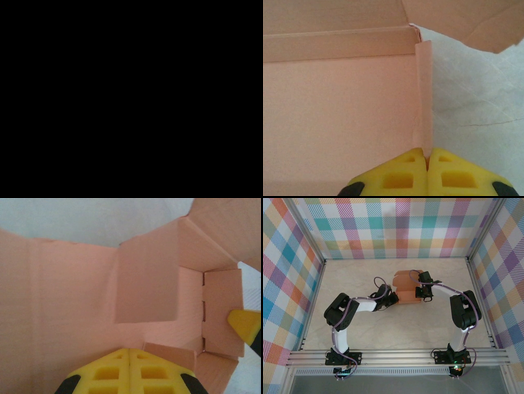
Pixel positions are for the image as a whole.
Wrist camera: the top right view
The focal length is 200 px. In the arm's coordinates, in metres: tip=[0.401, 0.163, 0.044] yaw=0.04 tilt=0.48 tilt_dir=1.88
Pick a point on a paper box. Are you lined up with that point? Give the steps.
Paper box: at (338, 108)
Going straight down, the gripper lands at: (434, 141)
Gap right in the image ≈ -0.058 m
Gap up in the image ≈ 0.020 m
Image right, in the arm's axes = (cos(yaw), sin(yaw)) = (cos(0.04), sin(0.04)) = (0.999, 0.040)
Image up, in the arm's axes = (-sin(yaw), cos(yaw)) = (-0.040, 0.999)
Move = gap right · image right + gap up · image up = -0.058 · (0.999, 0.040) + 0.020 · (-0.040, 0.999) = (-0.059, 0.018) m
Goal = tip + move = (0.401, 0.163) + (-0.059, 0.018) = (0.342, 0.181) m
Distance to move = √((-0.059)² + 0.018²) = 0.062 m
Lined up (within 0.02 m)? 0.062 ≥ 0.02, so no
